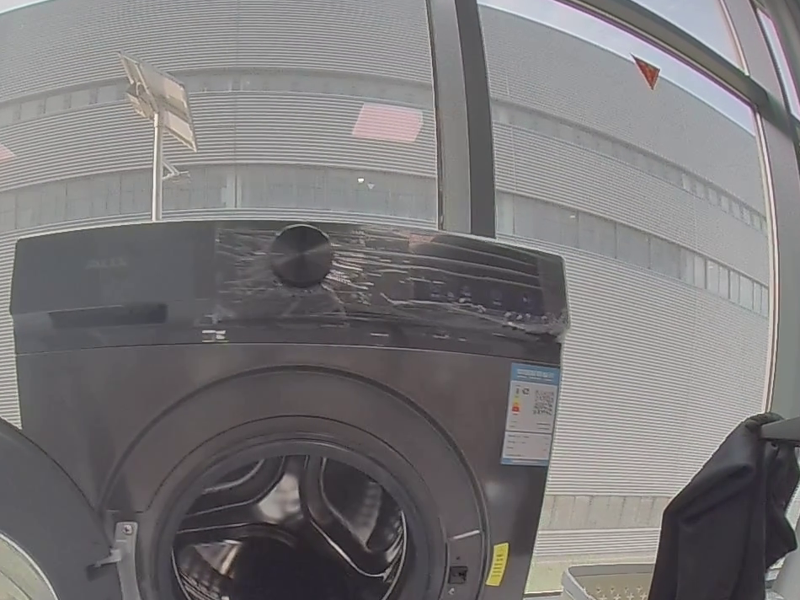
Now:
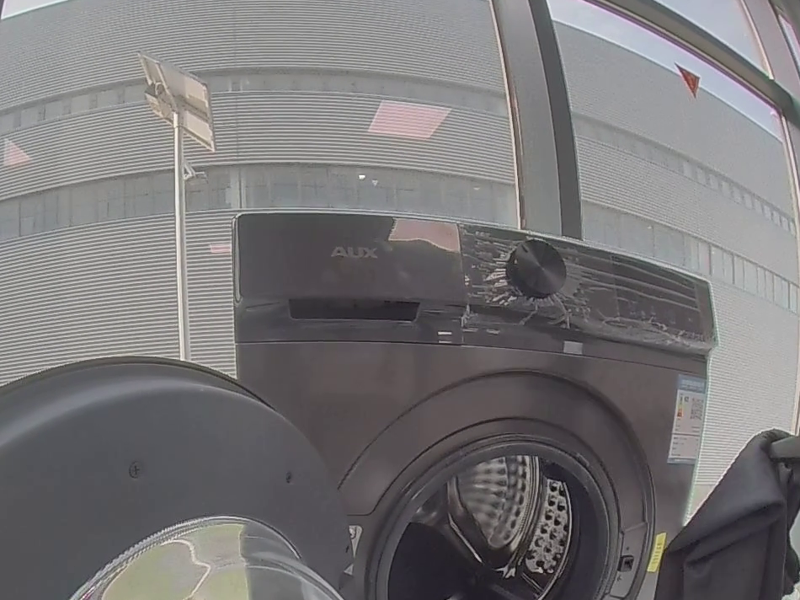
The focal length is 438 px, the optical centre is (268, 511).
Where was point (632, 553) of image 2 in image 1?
[465, 563]
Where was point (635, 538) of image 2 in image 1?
[467, 548]
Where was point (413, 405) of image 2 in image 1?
[174, 405]
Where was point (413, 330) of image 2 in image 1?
[168, 332]
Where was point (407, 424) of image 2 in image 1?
[170, 423]
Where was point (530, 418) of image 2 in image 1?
[313, 415]
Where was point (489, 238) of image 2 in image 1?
[252, 231]
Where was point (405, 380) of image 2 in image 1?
[163, 381]
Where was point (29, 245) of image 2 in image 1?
out of view
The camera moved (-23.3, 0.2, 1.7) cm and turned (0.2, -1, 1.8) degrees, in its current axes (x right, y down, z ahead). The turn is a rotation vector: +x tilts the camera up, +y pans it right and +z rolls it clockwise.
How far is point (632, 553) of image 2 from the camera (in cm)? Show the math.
Match in image 1: (465, 563)
Lens distortion: too large to triangulate
Estimated depth ≈ 47.4 cm
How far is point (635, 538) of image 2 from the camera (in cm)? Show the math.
Match in image 1: (467, 548)
Lens distortion: too large to triangulate
Estimated depth ≈ 46.7 cm
